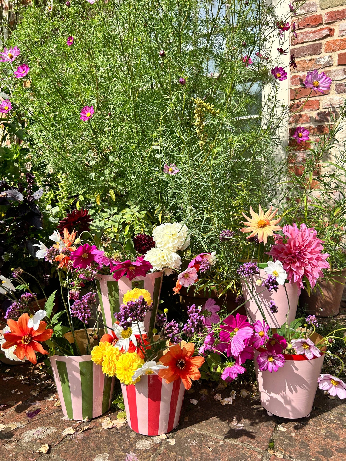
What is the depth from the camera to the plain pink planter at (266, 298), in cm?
150.1
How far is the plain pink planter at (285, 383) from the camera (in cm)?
125.8
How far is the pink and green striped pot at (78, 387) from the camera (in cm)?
130.4
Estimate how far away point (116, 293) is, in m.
1.434
